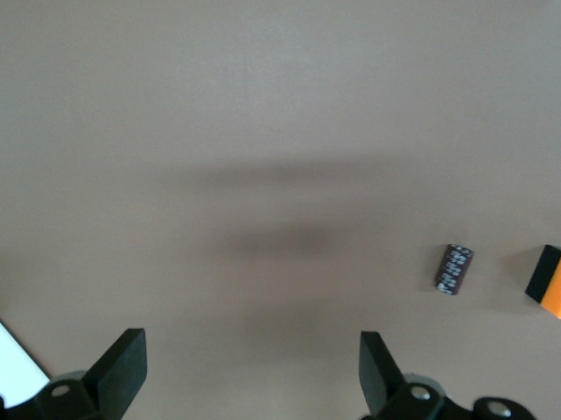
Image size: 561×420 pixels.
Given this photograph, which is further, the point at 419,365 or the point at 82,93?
the point at 419,365

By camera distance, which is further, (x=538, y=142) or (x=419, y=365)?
(x=419, y=365)

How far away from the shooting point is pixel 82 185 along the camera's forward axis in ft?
1.52

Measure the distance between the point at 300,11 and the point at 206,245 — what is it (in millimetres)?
307

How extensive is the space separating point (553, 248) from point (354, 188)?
278 mm

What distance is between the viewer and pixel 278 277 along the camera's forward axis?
1.627 feet

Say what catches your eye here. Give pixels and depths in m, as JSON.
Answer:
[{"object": "orange box", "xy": [556, 283], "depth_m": 0.457}, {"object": "dark cylinder", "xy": [454, 268], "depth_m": 0.467}]

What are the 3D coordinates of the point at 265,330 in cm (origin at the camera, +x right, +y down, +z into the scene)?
(-2.1, 17.0, 51.7)

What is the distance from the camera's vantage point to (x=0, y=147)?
450 mm

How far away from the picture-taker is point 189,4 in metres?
0.41

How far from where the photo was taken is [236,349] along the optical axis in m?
0.53

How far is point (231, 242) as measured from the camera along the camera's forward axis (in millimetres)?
483

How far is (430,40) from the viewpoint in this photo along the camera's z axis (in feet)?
1.38

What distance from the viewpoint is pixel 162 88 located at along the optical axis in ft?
1.42

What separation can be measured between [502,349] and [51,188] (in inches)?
26.04

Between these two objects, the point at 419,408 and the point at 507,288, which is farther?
the point at 507,288

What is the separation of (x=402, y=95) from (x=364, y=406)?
0.45 meters

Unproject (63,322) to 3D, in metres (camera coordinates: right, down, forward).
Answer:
(-0.308, 0.160, 0.514)
